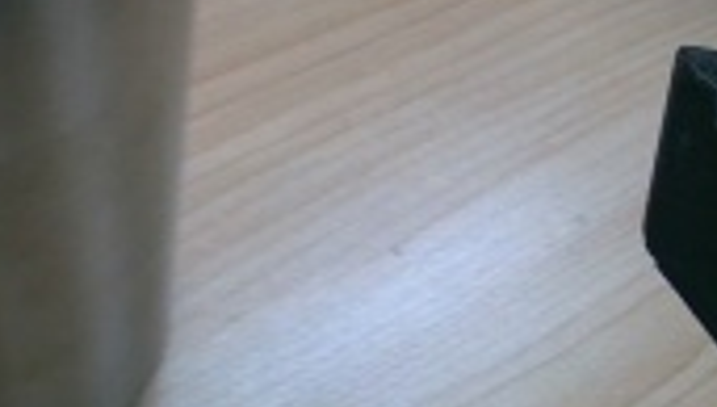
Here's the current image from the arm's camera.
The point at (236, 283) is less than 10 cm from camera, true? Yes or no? No.
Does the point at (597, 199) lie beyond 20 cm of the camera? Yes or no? Yes.
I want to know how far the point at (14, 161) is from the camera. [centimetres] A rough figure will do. 12
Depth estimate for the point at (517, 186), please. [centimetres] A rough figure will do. 27
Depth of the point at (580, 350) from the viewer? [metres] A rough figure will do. 0.24
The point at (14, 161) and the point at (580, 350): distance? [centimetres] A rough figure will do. 17
